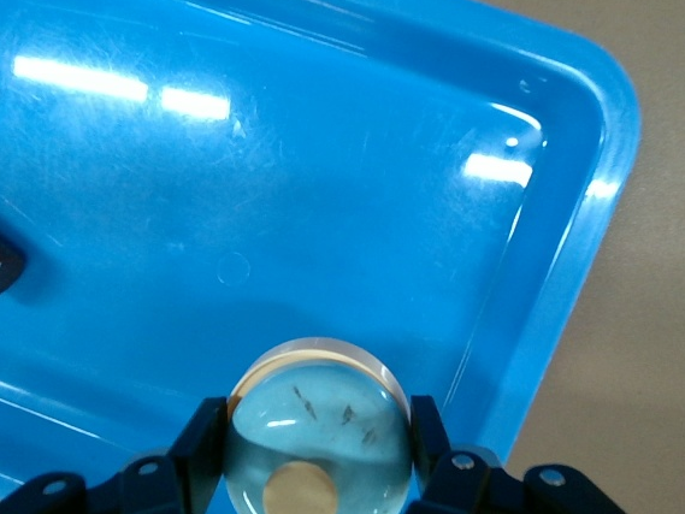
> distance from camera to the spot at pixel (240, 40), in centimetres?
About 20 centimetres.
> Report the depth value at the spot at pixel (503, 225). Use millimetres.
200 millimetres from the camera.
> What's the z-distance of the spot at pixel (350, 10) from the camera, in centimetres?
It's about 17 centimetres away.
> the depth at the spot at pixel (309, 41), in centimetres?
Depth: 20 centimetres.
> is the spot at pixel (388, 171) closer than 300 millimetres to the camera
yep
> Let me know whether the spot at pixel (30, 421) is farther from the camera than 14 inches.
nope
